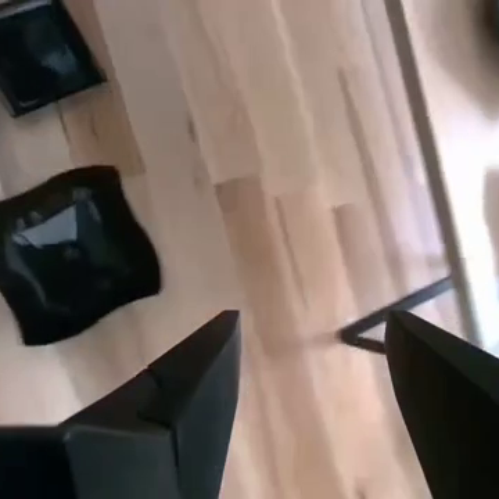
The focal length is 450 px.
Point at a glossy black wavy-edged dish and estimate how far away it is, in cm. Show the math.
Pixel: (64, 250)
Opposite edges: (34, 189), (98, 320)
Size in the image = sqrt((98 - 34)**2 + (320 - 189)**2) = 146 px
Actual size ~ 8.3 cm
Distance = focal length * actual size / size in the image = 450 * 8.3 / 146 = 25.6 cm
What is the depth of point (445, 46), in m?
0.23
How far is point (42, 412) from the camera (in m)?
0.28
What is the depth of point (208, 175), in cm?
32.8
